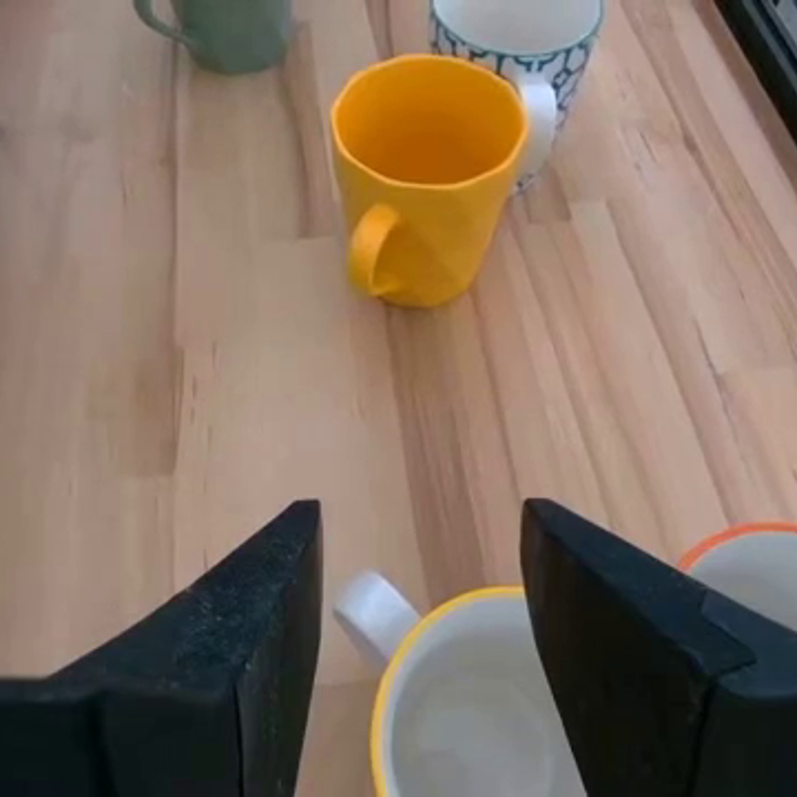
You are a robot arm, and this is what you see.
[request] With the camera turning leftward, would whatever is at the centre of the current view leave the shot earlier or later than the orange-rimmed white mug located at (793, 572)?
[reply] Later
[request] Seen by the camera, which item is not farther left, the yellow-rimmed white mug located at (468, 731) or the orange-rimmed white mug located at (793, 572)?
[reply] The orange-rimmed white mug
